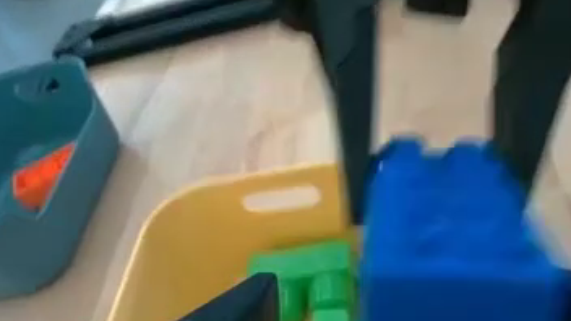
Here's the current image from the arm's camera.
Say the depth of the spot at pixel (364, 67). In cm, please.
13.6 cm.
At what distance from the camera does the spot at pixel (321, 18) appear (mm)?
135 mm.
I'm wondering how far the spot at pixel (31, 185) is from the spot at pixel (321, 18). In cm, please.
42.1 cm.
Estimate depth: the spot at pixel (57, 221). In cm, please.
41.9 cm.
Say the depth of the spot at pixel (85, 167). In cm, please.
46.2 cm.
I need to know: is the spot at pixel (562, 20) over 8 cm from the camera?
Yes.
